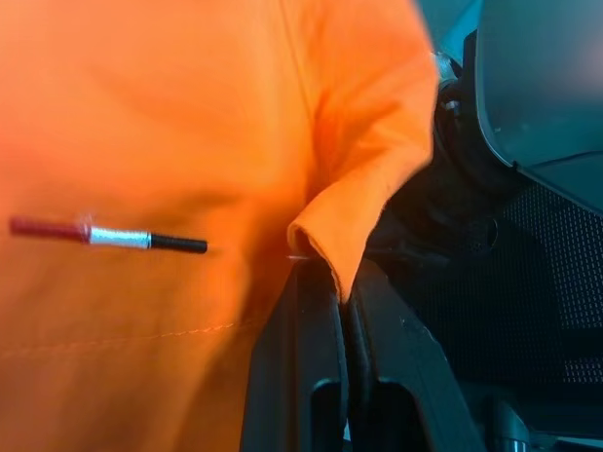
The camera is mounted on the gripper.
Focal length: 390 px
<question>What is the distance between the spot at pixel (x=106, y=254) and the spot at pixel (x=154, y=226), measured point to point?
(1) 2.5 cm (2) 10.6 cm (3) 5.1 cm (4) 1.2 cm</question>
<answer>4</answer>
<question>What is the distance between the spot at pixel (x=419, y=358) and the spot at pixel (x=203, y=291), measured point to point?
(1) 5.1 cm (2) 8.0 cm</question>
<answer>1</answer>
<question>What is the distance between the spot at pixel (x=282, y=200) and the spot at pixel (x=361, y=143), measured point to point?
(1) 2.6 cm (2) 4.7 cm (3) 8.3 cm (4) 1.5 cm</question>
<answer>1</answer>
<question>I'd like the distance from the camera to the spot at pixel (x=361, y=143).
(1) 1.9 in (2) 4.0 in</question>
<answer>2</answer>
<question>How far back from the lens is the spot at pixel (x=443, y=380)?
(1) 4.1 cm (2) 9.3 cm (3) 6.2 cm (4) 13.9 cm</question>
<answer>3</answer>
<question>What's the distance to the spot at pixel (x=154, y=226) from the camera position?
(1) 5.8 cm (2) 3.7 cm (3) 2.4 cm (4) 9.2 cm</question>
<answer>4</answer>
